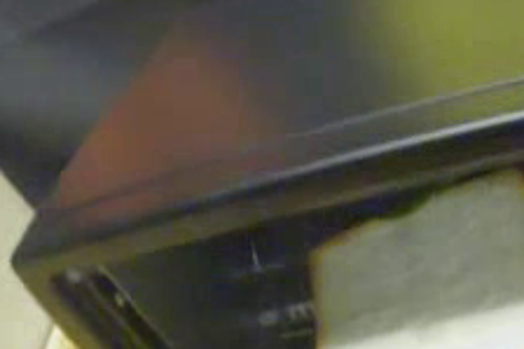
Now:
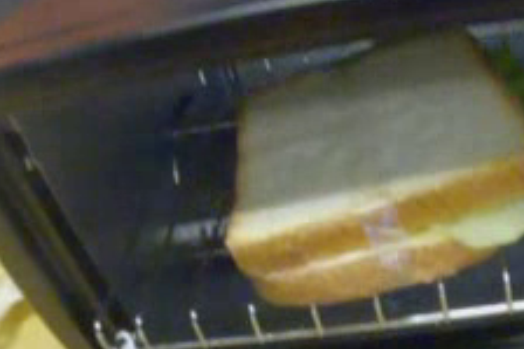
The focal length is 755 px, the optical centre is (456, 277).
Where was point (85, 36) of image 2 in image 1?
[150, 189]
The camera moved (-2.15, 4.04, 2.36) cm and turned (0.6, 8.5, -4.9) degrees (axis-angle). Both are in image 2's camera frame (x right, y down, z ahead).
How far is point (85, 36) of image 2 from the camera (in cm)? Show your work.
In image 1: (150, 189)
Lens distortion: too large to triangulate
Estimated depth ≈ 19.0 cm
